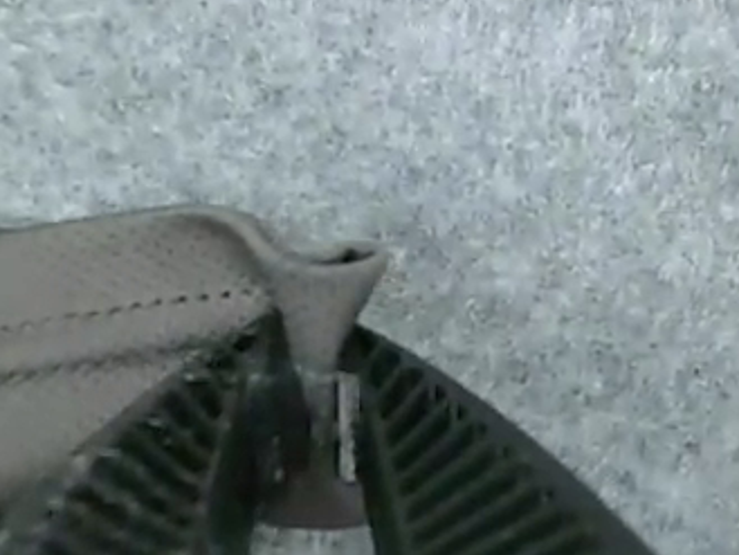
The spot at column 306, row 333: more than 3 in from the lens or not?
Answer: yes
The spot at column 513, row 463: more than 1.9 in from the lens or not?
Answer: yes
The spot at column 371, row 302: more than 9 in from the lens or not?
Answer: no
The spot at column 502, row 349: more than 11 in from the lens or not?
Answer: no
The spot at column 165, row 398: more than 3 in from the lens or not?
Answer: yes
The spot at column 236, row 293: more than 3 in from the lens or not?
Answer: yes
